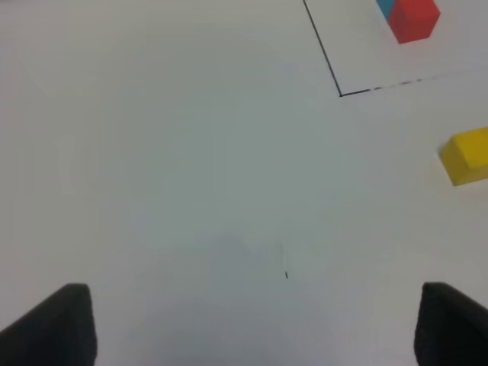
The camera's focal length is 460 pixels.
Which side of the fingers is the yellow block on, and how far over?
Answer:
207 millimeters to the right
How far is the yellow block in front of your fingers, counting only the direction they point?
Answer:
320 millimeters
